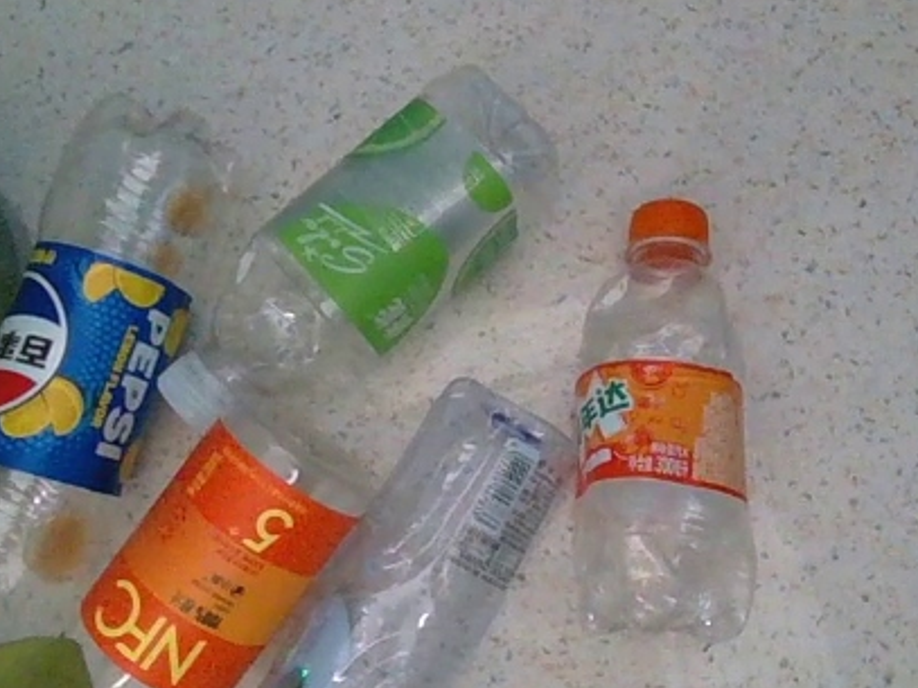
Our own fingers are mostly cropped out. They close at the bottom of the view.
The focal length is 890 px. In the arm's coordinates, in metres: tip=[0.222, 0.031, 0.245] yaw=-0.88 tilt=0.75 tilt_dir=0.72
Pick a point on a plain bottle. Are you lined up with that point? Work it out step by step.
Plain bottle: pixel (386, 662)
Going straight down, the gripper lands at: (545, 636)
Offset right in the picture ≈ -0.050 m
Offset up in the picture ≈ -0.007 m
Picture right, in the arm's axes = (cos(yaw), sin(yaw)) = (cos(-0.88), sin(-0.88)) = (0.637, -0.771)
Picture up, in the arm's axes = (-sin(yaw), cos(yaw)) = (0.771, 0.637)
Move = offset right × picture right + offset up × picture up = -0.050 × (0.637, -0.771) + (-0.007) × (0.771, 0.637) = (-0.037, 0.034) m
Goal = tip + move = (0.222, 0.031) + (-0.037, 0.034) = (0.185, 0.065) m
Length of the move = √((-0.037)² + 0.034²) = 0.050 m
Lined up (within 0.02 m)? 0.050 ≥ 0.02, so no
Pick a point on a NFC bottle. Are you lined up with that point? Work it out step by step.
NFC bottle: pixel (206, 594)
Going straight down, the gripper lands at: (545, 636)
Offset right in the picture ≈ -0.103 m
Offset up in the picture ≈ 0.014 m
Picture right, in the arm's axes = (cos(yaw), sin(yaw)) = (cos(-0.88), sin(-0.88)) = (0.637, -0.771)
Picture up, in the arm's axes = (-sin(yaw), cos(yaw)) = (0.771, 0.637)
Move = offset right × picture right + offset up × picture up = -0.103 × (0.637, -0.771) + 0.014 × (0.771, 0.637) = (-0.055, 0.088) m
Goal = tip + move = (0.222, 0.031) + (-0.055, 0.088) = (0.167, 0.119) m
Length of the move = √((-0.055)² + 0.088²) = 0.104 m
Lined up (within 0.02 m)? 0.104 ≥ 0.02, so no
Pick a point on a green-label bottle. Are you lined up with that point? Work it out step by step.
Green-label bottle: pixel (386, 235)
Going straight down, the gripper lands at: (545, 636)
Offset right in the picture ≈ -0.051 m
Offset up in the picture ≈ 0.130 m
Picture right, in the arm's axes = (cos(yaw), sin(yaw)) = (cos(-0.88), sin(-0.88)) = (0.637, -0.771)
Picture up, in the arm's axes = (-sin(yaw), cos(yaw)) = (0.771, 0.637)
Move = offset right × picture right + offset up × picture up = -0.051 × (0.637, -0.771) + 0.130 × (0.771, 0.637) = (0.068, 0.122) m
Goal = tip + move = (0.222, 0.031) + (0.068, 0.122) = (0.290, 0.153) m
Length of the move = √(0.068² + 0.122²) = 0.140 m
Lined up (within 0.02 m)? 0.140 ≥ 0.02, so no
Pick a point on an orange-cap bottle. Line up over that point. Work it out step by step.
Orange-cap bottle: pixel (661, 459)
Going straight down, the gripper lands at: (545, 636)
Offset right in the picture ≈ 0.038 m
Offset up in the picture ≈ 0.053 m
Picture right, in the arm's axes = (cos(yaw), sin(yaw)) = (cos(-0.88), sin(-0.88)) = (0.637, -0.771)
Picture up, in the arm's axes = (-sin(yaw), cos(yaw)) = (0.771, 0.637)
Move = offset right × picture right + offset up × picture up = 0.038 × (0.637, -0.771) + 0.053 × (0.771, 0.637) = (0.065, 0.004) m
Goal = tip + move = (0.222, 0.031) + (0.065, 0.004) = (0.287, 0.035) m
Length of the move = √(0.065² + 0.004²) = 0.065 m
Lined up to begin with (within 0.02 m)? 0.065 ≥ 0.02, so no
